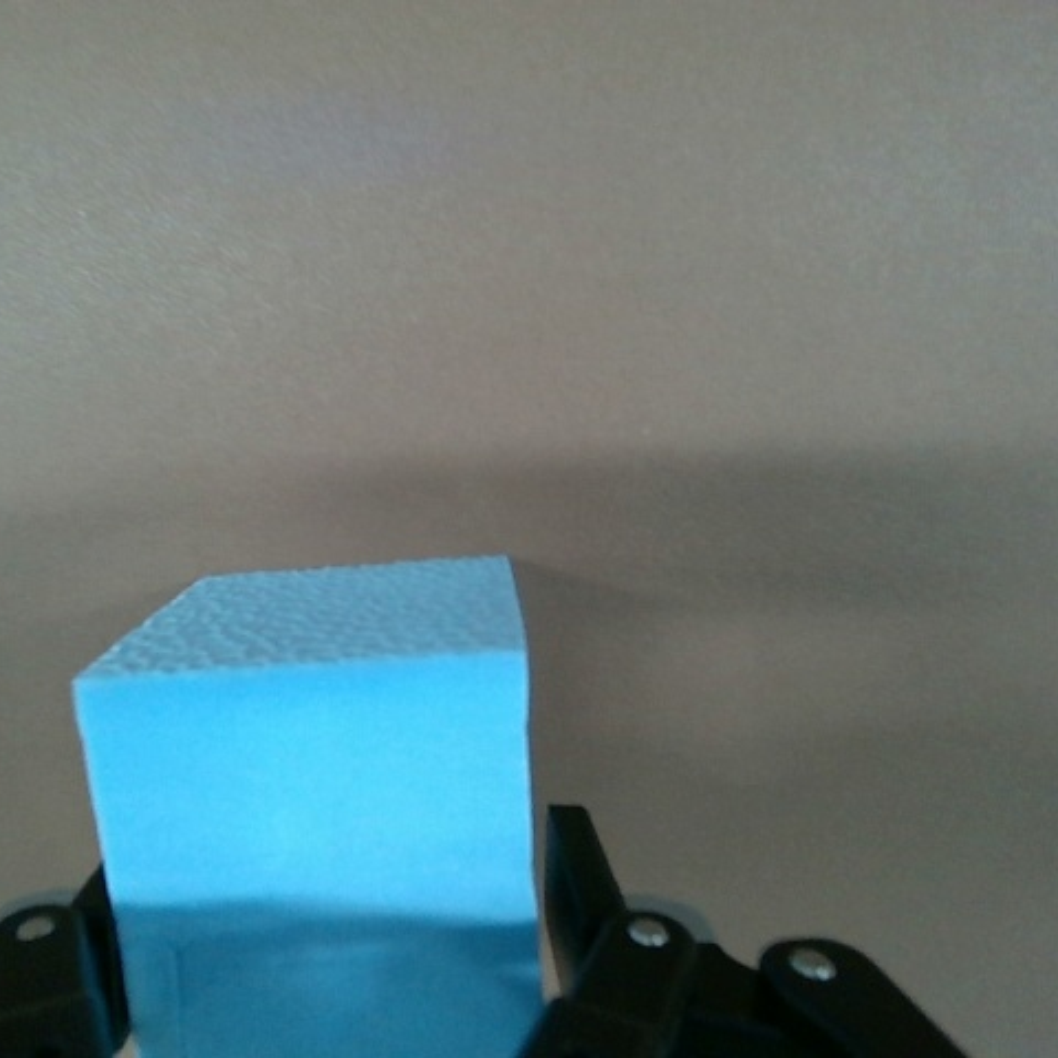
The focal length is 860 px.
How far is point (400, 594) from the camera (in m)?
0.141
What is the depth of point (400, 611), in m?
0.131
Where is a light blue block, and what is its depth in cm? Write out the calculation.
Location: (303, 737)
Endpoints: (98, 824), (530, 805)
Apparent size = sqrt((530 - 98)**2 + (824 - 805)**2) = 432 px
Physical size ~ 5.7 cm
Depth = focal length * physical size / apparent size = 860 * 5.7 / 432 = 11.3 cm
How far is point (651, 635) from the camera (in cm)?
16.3
